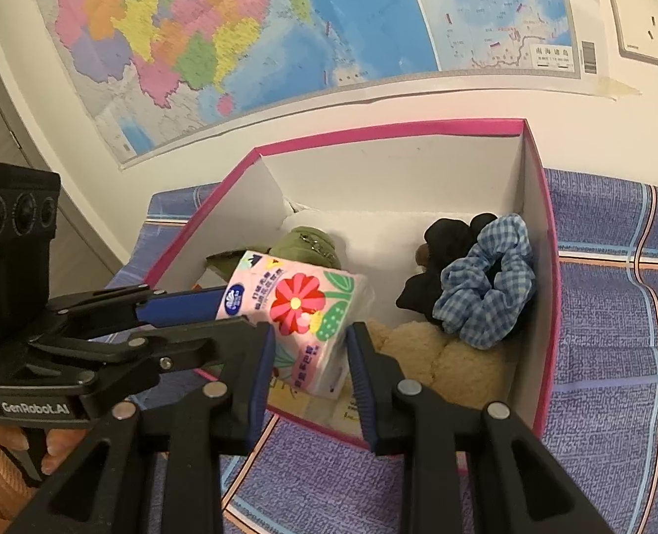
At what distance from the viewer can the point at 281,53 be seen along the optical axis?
10.23 inches

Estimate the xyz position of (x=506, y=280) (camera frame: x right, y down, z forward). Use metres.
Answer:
(0.097, 0.008, 0.147)

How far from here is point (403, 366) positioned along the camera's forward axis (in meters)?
0.176

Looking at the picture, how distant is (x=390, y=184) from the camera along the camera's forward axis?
0.984 ft

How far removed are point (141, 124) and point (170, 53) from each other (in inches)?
8.33

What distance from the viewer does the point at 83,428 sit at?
0.209 feet

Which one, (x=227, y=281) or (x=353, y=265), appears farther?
(x=353, y=265)

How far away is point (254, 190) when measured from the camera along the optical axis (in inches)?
13.34

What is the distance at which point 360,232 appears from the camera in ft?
1.076

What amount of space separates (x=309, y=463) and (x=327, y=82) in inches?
13.47

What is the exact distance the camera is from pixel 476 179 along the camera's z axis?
0.812ft

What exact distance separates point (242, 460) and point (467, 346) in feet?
0.624

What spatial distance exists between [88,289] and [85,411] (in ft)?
5.120

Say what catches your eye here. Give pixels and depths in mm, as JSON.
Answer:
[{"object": "blue checked scrunchie", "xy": [489, 285], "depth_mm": 166}, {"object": "wall map", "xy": [270, 19], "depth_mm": 230}]

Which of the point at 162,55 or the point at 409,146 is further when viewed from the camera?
the point at 162,55

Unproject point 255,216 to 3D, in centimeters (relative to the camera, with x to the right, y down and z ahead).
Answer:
(-8.6, -5.8, 34.5)

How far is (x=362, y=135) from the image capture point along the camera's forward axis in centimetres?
26.5

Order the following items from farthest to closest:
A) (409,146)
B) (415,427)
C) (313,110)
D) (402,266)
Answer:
(313,110), (402,266), (409,146), (415,427)
